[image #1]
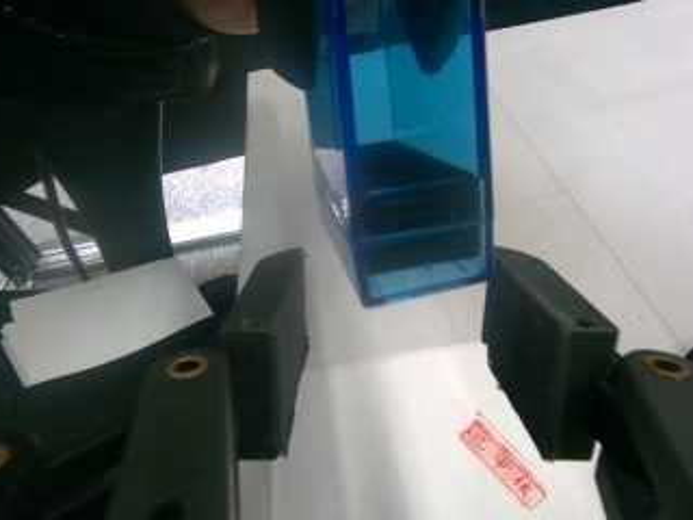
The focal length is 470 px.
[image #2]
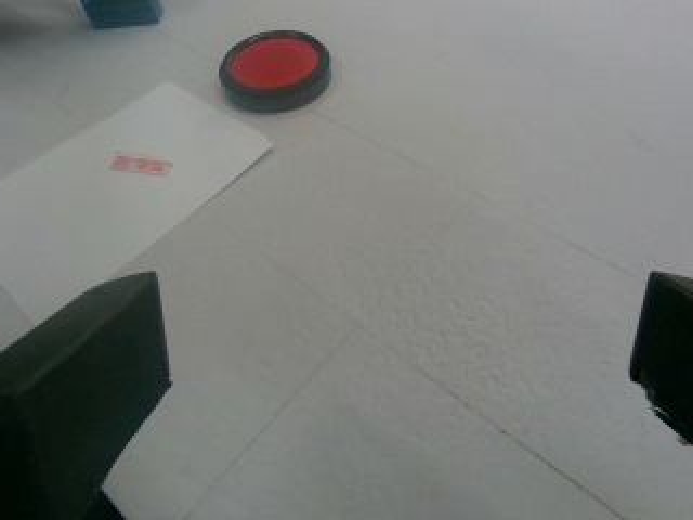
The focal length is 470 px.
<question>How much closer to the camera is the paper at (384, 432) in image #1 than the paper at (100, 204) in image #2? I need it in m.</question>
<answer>0.056 m.</answer>
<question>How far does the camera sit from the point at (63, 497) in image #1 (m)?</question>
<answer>Approx. 0.059 m.</answer>
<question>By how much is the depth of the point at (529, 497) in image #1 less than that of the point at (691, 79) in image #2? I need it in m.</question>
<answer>0.102 m.</answer>
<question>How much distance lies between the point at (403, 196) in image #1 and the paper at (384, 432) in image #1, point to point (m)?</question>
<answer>Approx. 0.147 m.</answer>
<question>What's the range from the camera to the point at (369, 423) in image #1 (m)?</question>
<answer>Approx. 0.197 m.</answer>
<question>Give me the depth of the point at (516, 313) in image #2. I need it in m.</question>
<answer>Approx. 0.196 m.</answer>
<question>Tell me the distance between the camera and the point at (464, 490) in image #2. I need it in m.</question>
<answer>Approx. 0.160 m.</answer>
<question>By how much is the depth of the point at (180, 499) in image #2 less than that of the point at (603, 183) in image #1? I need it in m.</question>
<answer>0.112 m.</answer>
